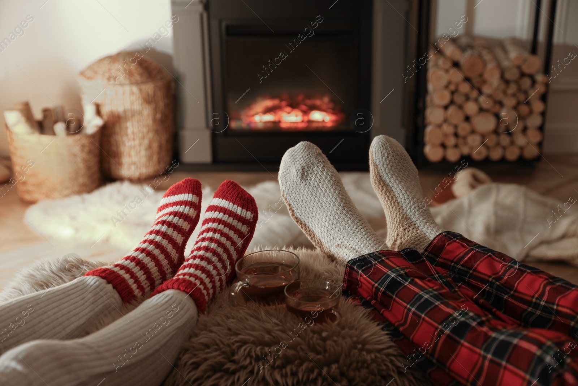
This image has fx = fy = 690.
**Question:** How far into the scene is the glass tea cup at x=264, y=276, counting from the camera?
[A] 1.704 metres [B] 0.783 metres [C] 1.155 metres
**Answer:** [C]

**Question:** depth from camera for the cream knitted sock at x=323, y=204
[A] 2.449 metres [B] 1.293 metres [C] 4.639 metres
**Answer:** [B]

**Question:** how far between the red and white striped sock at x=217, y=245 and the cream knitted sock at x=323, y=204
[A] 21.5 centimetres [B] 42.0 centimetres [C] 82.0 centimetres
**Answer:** [A]

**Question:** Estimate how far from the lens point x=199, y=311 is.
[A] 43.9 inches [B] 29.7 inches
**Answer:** [A]

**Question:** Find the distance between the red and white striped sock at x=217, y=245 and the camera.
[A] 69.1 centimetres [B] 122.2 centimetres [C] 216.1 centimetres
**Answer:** [B]

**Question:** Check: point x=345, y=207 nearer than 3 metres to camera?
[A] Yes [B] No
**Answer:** [A]

